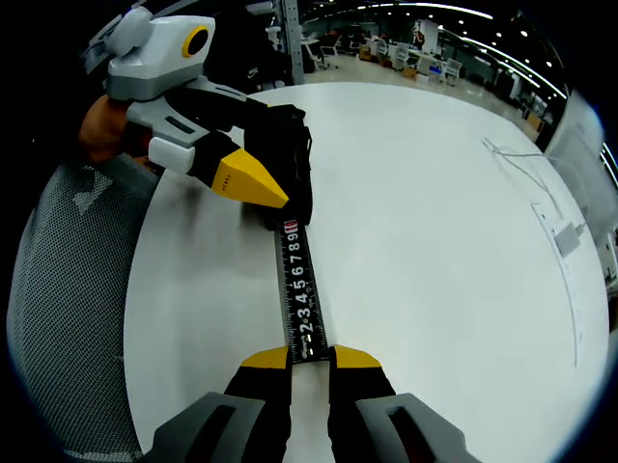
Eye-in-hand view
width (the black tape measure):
2.2 centimetres
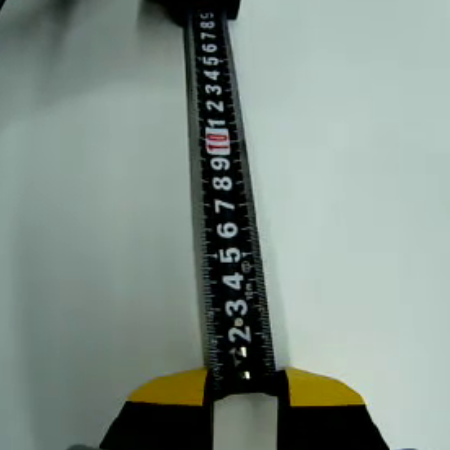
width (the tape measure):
2.2 centimetres
